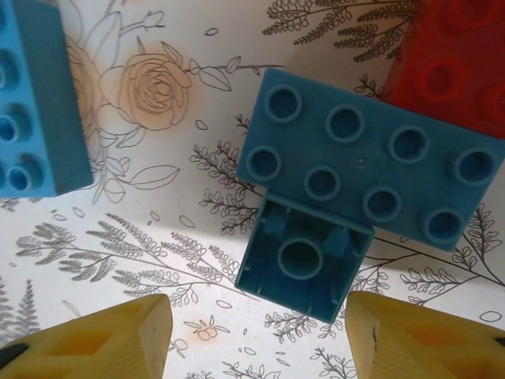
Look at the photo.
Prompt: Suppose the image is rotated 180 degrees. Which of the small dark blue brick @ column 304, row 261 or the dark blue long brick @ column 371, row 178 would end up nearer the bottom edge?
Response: the dark blue long brick

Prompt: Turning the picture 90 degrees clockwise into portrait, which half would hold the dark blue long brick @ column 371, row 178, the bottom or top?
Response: bottom

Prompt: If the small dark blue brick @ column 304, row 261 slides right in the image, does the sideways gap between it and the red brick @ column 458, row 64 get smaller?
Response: yes

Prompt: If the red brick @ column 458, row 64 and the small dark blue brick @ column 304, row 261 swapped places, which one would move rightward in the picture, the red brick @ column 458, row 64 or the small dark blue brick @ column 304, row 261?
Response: the small dark blue brick

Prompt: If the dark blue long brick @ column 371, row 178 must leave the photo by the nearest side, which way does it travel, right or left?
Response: right

